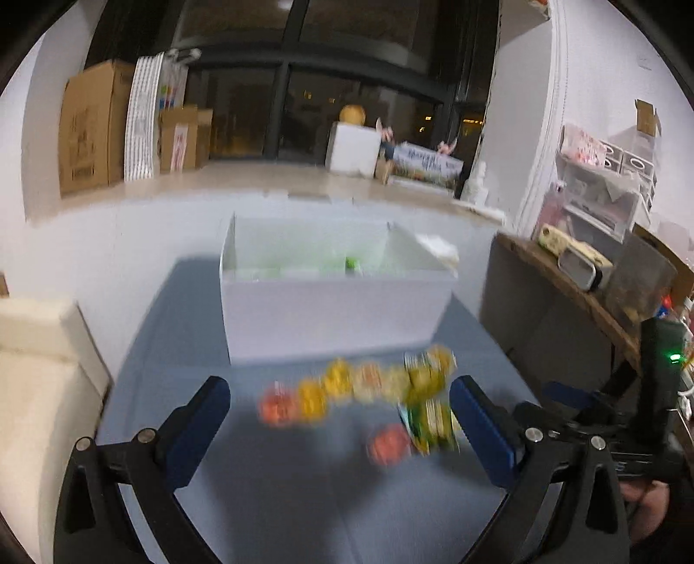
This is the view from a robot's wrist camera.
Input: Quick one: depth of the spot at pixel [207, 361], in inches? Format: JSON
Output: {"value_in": 11.3}
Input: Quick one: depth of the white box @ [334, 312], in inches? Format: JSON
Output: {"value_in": 11.5}
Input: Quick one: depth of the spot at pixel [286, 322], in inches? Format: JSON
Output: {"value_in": 11.1}
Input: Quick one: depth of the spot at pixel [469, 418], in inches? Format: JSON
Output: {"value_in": 3.5}
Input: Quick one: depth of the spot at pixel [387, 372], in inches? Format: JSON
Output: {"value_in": 11.4}
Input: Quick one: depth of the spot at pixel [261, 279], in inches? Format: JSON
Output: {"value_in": 9.5}
